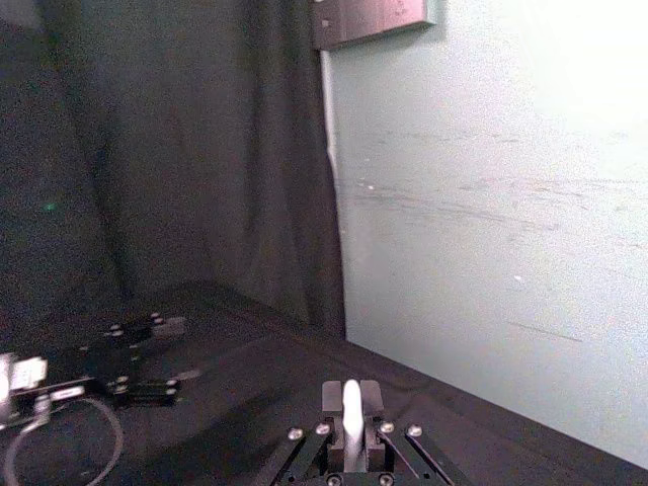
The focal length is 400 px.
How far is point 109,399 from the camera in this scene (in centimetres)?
35.8

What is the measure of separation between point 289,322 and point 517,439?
0.387 metres

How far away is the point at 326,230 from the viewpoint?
945 mm

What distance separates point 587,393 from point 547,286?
19.7cm

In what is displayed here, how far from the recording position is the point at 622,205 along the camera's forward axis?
1.895ft

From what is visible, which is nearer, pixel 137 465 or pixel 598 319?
pixel 137 465

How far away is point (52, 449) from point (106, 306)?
0.415 m

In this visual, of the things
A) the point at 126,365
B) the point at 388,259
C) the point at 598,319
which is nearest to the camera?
the point at 126,365

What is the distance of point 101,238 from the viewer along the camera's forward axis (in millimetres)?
777

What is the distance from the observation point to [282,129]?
883 mm

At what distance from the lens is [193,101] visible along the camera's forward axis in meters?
0.800

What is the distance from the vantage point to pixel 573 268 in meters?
0.644

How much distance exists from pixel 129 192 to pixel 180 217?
4.49 inches

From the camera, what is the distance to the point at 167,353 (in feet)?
2.013

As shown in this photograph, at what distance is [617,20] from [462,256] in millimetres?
425

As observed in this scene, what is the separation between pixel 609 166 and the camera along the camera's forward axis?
57.6 cm

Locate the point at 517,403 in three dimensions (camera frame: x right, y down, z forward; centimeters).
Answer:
(38.0, 31.3, 77.3)

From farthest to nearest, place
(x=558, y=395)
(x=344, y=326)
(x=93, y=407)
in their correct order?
(x=344, y=326), (x=558, y=395), (x=93, y=407)

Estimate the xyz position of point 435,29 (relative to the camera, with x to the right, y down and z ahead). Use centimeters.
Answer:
(19.8, -37.7, 69.8)

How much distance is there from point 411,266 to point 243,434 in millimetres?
535

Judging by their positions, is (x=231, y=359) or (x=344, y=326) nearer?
(x=231, y=359)

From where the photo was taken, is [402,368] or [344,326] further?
[344,326]

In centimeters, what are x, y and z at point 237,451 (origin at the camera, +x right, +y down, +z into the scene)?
(-9.0, 21.9, 41.7)
